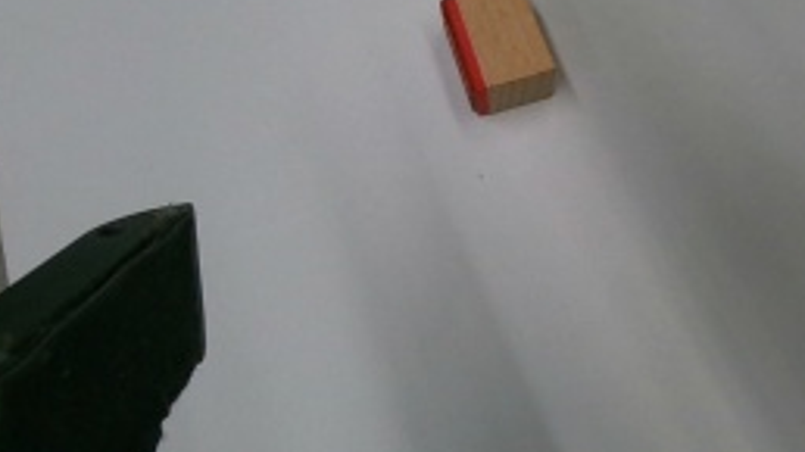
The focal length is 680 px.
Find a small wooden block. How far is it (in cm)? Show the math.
Position in the image: (500, 45)
Endpoints: (456, 59), (542, 31)
Size in pixels = √((542 − 456)² + (59 − 31)²) = 90 px
True size ≈ 2.6 cm
Depth = focal length × true size / size in pixels = 680 × 2.6 / 90 = 19.6 cm
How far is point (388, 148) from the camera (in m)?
0.197
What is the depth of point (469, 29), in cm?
19.5
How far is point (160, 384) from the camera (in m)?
0.077
